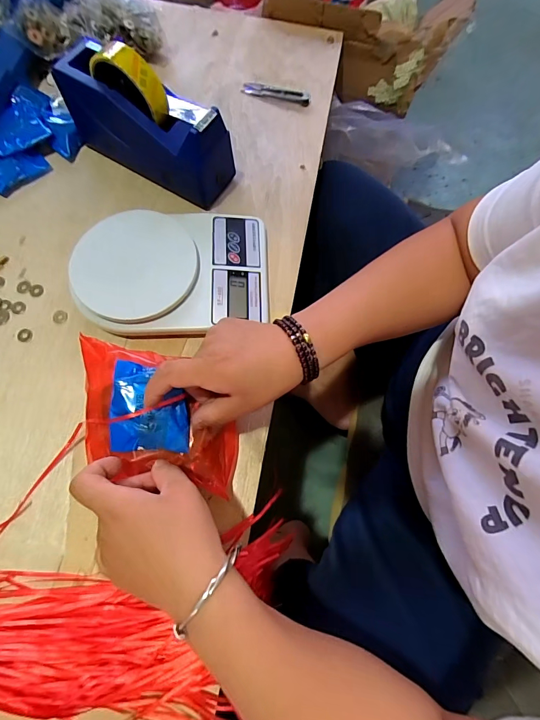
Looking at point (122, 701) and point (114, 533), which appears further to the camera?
point (122, 701)

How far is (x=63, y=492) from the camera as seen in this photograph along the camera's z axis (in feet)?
1.182

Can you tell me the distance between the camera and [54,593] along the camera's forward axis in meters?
0.329

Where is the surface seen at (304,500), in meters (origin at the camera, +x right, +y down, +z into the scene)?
(0.069, 0.284, 0.740)

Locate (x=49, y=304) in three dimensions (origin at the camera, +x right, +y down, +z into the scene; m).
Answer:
(-0.253, -0.064, 0.421)

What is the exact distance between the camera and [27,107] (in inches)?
18.74

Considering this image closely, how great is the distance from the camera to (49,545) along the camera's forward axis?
1.135ft

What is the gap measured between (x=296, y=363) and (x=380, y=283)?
11.3cm

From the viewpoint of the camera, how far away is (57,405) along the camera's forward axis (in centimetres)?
38.5

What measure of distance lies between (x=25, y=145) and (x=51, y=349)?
27.8 cm

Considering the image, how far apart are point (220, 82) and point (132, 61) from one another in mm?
203

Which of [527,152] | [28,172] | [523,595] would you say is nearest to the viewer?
[523,595]

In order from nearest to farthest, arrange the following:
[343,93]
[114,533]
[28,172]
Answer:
[114,533], [28,172], [343,93]

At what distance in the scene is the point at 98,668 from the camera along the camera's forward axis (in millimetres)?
303

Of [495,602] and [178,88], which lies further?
[178,88]

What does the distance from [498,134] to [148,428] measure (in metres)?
1.304

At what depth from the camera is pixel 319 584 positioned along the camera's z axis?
0.362m

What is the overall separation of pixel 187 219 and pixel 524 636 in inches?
17.79

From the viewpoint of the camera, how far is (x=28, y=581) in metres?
0.334

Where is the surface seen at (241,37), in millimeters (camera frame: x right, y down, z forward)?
(-43, -488, 553)

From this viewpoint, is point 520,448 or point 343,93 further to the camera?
point 343,93

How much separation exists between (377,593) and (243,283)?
1.109 ft

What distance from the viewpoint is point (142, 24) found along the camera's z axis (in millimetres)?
505
